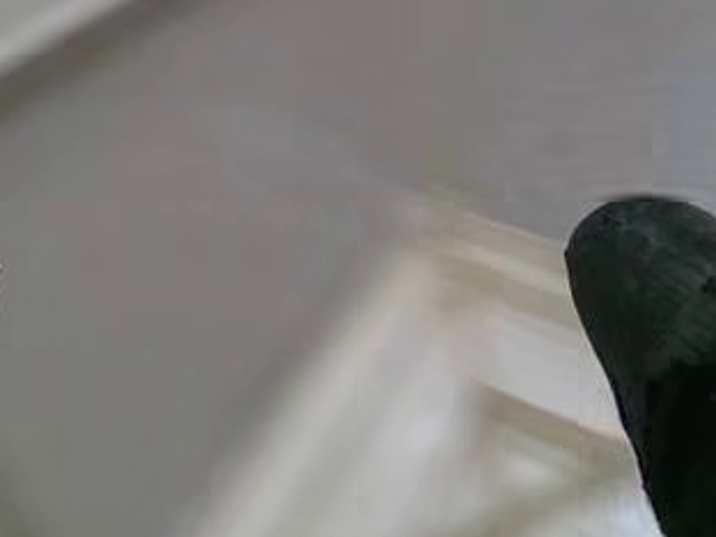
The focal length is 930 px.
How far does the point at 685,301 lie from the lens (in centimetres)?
8.5

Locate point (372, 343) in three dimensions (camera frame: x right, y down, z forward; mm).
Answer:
(10, 61, 806)

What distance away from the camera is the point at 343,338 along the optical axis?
0.813 meters

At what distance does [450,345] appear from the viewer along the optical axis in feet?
2.642

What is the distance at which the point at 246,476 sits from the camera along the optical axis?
726mm

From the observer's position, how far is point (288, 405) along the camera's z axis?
771 millimetres

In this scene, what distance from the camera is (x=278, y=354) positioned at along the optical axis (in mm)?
810

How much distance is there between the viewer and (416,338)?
2.662ft

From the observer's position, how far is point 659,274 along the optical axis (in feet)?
0.295

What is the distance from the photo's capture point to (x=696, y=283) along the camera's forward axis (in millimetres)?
85

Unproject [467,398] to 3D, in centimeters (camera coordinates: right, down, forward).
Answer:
(8.2, 9.9, 76.7)
